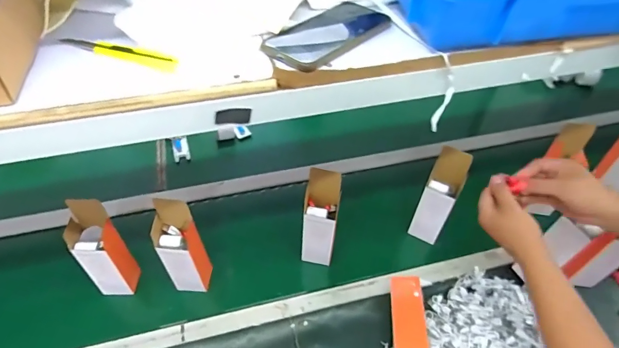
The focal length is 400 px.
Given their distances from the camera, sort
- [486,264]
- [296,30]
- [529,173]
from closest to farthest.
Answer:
[296,30], [529,173], [486,264]

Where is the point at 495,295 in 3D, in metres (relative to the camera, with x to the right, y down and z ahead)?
(0.383, 0.249, 0.813)

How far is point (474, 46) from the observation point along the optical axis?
438mm

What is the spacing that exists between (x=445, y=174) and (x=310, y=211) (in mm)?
289

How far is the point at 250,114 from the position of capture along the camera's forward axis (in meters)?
0.43

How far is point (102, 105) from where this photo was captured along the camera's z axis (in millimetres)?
384

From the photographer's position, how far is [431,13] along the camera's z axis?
1.399 ft

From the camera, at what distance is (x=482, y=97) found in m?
1.57

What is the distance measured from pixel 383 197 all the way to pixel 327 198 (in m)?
0.29

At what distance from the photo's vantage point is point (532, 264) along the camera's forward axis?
555mm

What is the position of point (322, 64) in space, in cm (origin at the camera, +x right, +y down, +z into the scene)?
(1.4, -11.7, 42.4)

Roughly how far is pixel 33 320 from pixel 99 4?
2.508 ft

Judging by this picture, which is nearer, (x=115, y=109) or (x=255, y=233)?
(x=115, y=109)

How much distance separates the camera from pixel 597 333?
1.550 feet

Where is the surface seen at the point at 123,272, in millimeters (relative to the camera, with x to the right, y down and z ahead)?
(-373, 198, 794)

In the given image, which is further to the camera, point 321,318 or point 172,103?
point 321,318

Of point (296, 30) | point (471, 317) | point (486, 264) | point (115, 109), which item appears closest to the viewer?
point (115, 109)

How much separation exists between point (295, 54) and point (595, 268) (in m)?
0.78

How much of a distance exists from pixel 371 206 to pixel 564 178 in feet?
1.51

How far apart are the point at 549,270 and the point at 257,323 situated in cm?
52.6

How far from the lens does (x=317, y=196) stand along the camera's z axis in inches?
30.19

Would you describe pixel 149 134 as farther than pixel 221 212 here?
No

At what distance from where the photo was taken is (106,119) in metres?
0.40
